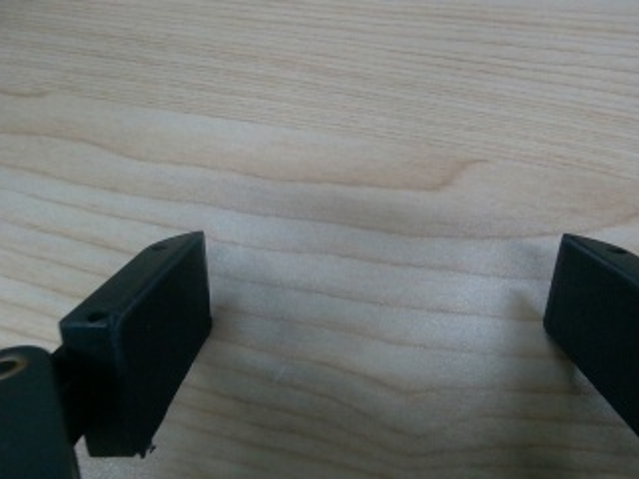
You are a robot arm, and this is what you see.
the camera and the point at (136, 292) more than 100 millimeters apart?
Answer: No.
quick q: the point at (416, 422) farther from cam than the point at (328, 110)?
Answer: No.
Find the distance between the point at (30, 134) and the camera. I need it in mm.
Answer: 133
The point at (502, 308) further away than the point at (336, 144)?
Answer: No.
